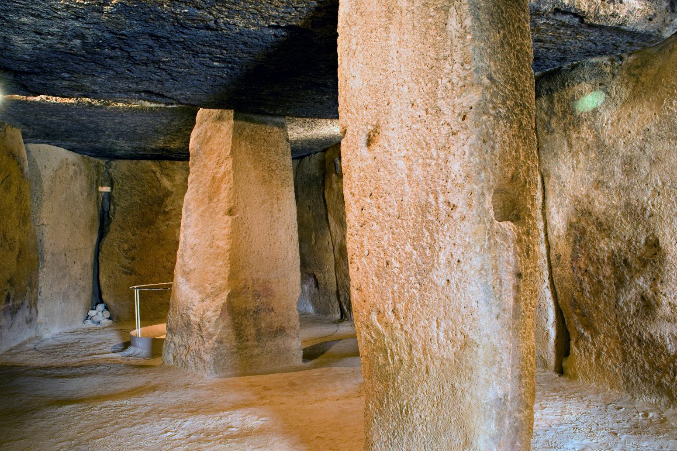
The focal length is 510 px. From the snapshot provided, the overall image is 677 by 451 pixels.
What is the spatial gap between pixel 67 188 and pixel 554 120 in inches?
187

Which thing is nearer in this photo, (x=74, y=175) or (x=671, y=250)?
(x=671, y=250)

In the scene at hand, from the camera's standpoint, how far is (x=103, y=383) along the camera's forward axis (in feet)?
10.5

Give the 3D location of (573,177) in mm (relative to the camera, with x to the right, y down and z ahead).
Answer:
(1320, -272, 2854)

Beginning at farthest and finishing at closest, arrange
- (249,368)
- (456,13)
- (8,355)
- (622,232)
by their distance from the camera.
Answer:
(8,355) → (249,368) → (622,232) → (456,13)

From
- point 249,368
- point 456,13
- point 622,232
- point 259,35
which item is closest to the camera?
point 456,13

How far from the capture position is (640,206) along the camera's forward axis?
2500 millimetres

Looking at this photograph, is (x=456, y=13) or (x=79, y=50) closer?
(x=456, y=13)

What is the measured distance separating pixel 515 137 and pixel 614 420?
1707 mm

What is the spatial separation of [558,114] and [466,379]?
210 cm

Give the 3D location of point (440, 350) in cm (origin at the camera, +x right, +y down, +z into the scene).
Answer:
(28, 34, 140)

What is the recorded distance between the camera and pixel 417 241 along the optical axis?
144cm

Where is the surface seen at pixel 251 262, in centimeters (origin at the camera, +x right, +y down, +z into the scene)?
(-58, 25, 341)

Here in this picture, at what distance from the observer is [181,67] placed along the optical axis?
2.53 m

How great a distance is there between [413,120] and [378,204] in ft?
0.89

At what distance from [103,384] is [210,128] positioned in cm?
179

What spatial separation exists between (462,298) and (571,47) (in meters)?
1.67

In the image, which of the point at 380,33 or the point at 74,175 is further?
the point at 74,175

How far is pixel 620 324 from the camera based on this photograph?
104 inches

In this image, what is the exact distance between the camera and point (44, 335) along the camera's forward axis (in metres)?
4.82

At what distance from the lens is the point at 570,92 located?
9.28 feet

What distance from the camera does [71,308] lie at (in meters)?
5.43

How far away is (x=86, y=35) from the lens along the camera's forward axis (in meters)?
2.11
